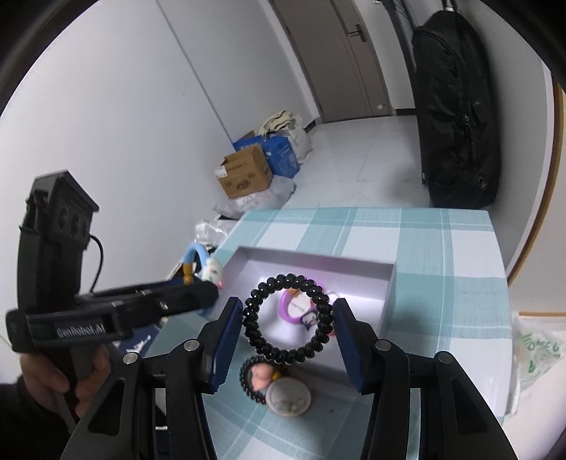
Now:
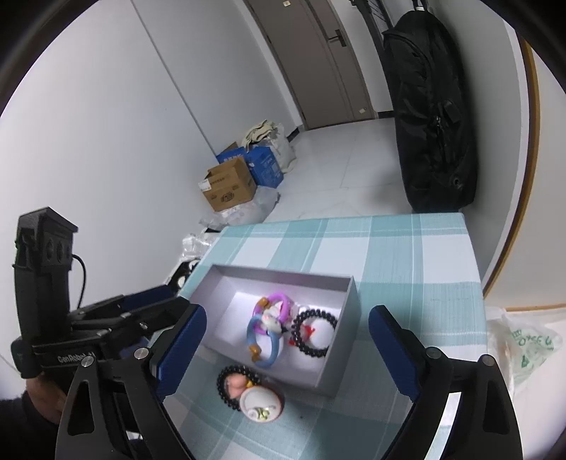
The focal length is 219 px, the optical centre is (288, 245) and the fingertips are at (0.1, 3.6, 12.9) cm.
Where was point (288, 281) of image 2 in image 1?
[323, 267]
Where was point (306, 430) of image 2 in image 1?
[336, 424]
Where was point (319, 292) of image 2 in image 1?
[356, 279]
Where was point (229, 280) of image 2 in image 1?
[255, 264]
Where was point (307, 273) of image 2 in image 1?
[347, 258]
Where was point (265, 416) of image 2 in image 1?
[293, 410]
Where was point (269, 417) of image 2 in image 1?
[297, 410]
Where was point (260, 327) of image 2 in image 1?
[288, 314]
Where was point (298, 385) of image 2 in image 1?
[331, 377]
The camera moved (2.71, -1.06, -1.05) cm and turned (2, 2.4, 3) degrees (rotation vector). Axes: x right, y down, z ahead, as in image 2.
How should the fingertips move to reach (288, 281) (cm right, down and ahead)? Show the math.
Same point in image 1: (323, 267)
Lens distortion: small
With the camera's turn undone = (323, 267) rotated by (-2, -2.4, -3) degrees = (315, 273)
Shift in x = 315 − 288 = 27 px
Pixels from centre = 315 − 288 = 27 px
Depth = (focal length × move right − pixels from centre × move ahead) / shift = (219 × 2.71 − 27 × (-1.05)) / 27 = (593.49 − (-28.35)) / 27 = 621.84 / 27 = 23.0 cm
Right of the camera = (x − centre x) × depth / focal length = (288 − 288) × 23.0 / 219 = 0.0 cm
Down from the camera = (y − centre y) × depth / focal length = (281 − 245) × 23.0 / 219 = 3.8 cm
Offset = (right, down, depth) − fingertips = (0.0, 3.8, 23.0) − (0.1, 3.6, 12.9) = (-0.1, 0.2, 10.1) cm
Would the fingertips close on that exact spot? no
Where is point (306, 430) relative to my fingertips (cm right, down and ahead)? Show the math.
Same point in image 1: (336, 424)
Lens distortion: too large to triangulate
Estimated depth ≈ 14.1 cm
Right of the camera ≈ 1.6 cm
Down from the camera ≈ 16.3 cm
Offset = (right, down, depth) − fingertips = (1.6, 16.3, 14.1) − (0.1, 3.6, 12.9) = (1.5, 12.7, 1.2) cm
Would the fingertips close on that exact spot? no
